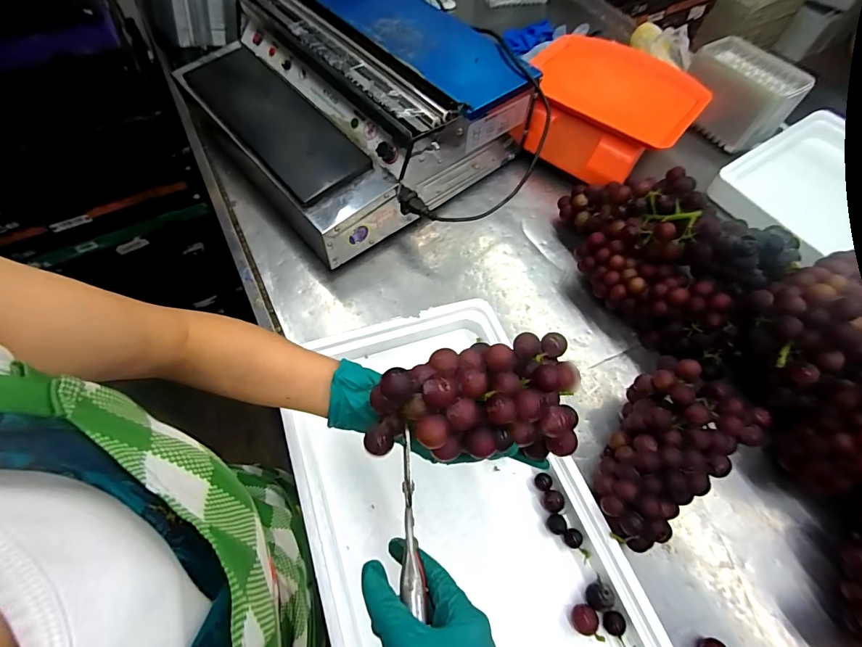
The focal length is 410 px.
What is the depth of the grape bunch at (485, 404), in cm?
33.0
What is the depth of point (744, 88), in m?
0.777
